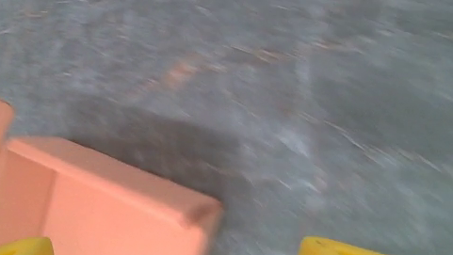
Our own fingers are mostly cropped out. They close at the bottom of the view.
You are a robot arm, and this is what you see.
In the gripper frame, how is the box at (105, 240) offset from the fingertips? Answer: The gripper should go 3.9cm left, 7.8cm down and 8.3cm forward.
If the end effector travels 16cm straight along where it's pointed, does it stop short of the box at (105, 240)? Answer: No
